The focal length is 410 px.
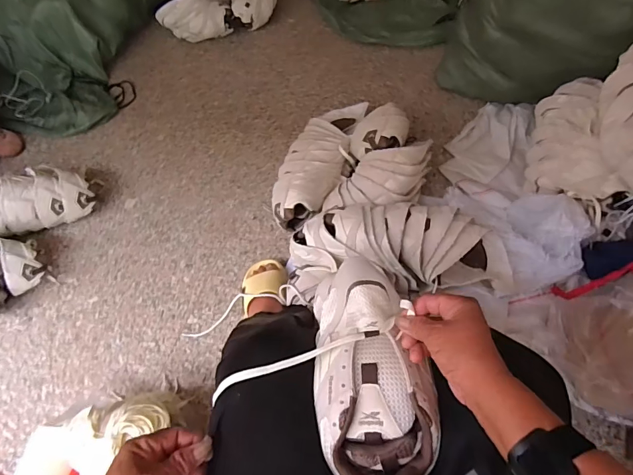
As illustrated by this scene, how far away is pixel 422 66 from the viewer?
131.5 cm

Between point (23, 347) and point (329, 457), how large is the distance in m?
0.889

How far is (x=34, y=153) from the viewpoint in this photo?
4.163 feet

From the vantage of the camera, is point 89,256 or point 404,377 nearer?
point 404,377

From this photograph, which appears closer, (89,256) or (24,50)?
(89,256)

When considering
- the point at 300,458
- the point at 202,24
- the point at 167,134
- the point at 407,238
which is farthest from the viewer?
the point at 202,24

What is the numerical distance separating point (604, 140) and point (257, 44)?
115.1 cm

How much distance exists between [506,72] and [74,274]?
1220 mm

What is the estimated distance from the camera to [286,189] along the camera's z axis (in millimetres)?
951

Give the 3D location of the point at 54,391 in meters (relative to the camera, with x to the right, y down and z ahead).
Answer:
(-0.556, 0.325, 0.896)

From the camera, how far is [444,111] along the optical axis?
1.199 m

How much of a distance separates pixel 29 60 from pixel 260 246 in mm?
1089

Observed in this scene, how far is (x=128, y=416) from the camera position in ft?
2.184

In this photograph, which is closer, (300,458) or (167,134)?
(300,458)

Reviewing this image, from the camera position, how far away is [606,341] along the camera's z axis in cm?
70.3

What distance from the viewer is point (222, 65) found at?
1421 mm

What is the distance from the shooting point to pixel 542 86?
1.000 meters

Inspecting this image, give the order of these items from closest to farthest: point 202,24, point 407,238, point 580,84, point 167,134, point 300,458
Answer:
point 300,458, point 407,238, point 580,84, point 167,134, point 202,24

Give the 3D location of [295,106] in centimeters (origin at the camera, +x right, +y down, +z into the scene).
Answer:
(-6.5, -41.5, 127.7)

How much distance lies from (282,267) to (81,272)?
51.9cm

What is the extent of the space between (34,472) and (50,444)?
0.042 metres

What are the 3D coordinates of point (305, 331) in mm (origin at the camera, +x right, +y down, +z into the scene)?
(-13, 111, 494)

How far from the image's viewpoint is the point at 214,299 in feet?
3.154
